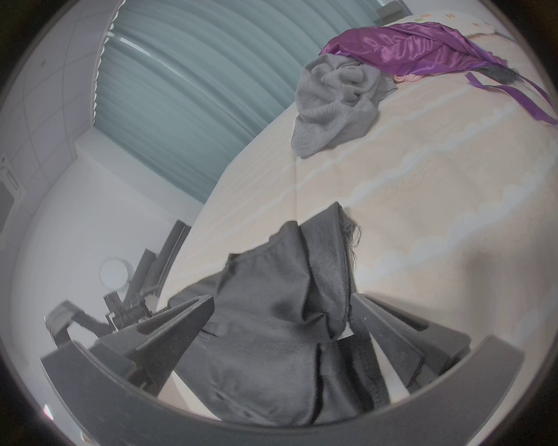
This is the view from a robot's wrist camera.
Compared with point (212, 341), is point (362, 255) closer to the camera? yes
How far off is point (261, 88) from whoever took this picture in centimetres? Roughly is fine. Maybe 105 cm.
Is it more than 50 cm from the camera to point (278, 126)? yes
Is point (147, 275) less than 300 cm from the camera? yes
